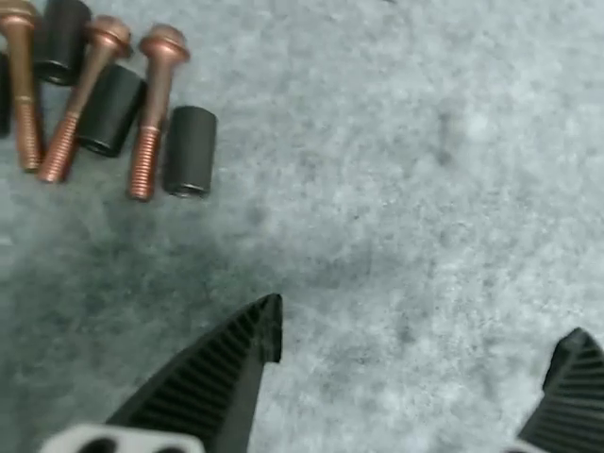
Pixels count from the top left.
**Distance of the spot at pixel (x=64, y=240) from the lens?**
16.6 centimetres

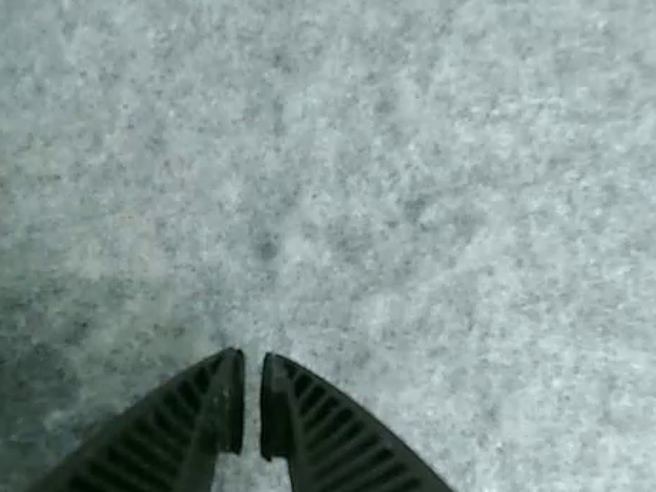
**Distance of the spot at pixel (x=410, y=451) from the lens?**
9.5 centimetres

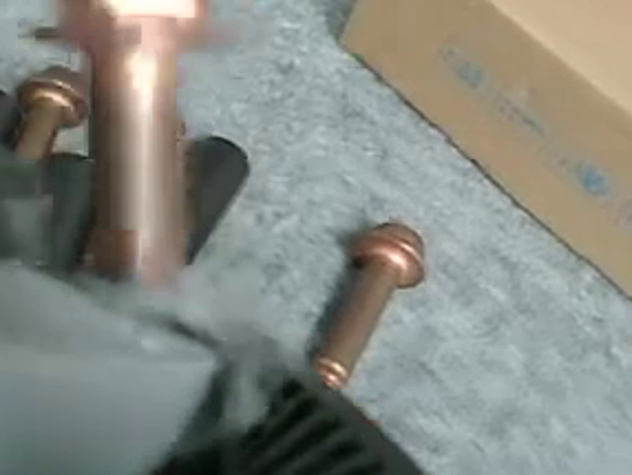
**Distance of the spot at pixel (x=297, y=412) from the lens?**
10.2 centimetres

